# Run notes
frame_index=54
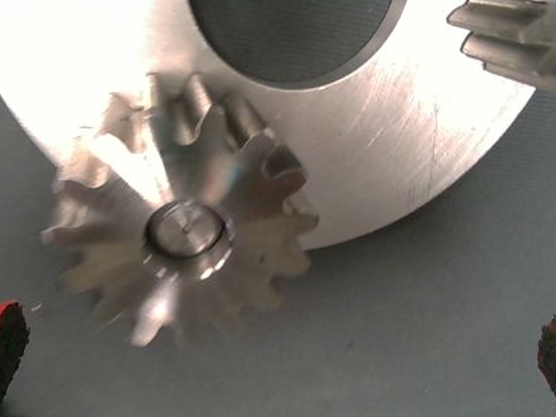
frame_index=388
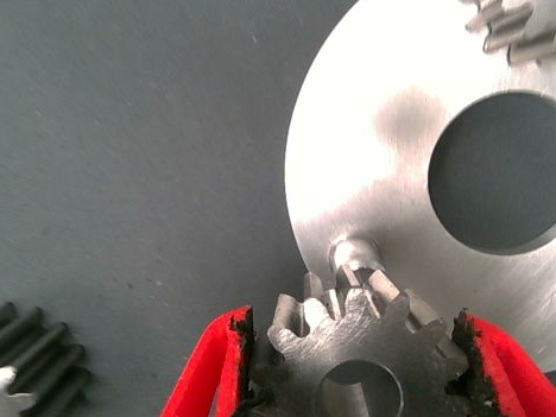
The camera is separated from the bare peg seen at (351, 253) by 5 in.
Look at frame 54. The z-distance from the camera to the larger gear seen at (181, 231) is 4 in.
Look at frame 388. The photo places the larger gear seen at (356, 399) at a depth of 3 in.
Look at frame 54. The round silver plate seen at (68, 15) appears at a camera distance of 4 in.
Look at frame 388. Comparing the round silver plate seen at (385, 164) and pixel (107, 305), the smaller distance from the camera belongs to the round silver plate seen at (385, 164).
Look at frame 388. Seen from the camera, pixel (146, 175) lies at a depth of 6 in.
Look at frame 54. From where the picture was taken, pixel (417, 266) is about 6 in away.
